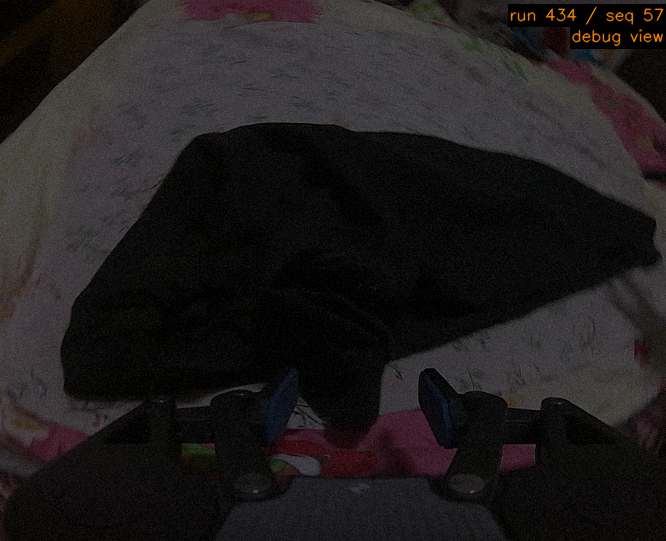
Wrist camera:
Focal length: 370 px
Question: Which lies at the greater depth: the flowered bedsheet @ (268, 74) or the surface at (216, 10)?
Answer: surface at (216, 10)

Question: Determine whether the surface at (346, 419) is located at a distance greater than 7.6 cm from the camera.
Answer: yes

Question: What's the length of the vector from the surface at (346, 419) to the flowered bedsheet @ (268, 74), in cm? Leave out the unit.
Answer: 43.8

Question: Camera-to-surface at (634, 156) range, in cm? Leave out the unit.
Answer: 84.1

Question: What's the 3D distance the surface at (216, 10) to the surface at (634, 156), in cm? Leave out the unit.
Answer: 127.4

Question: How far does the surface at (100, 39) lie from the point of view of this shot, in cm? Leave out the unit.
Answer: 85.8

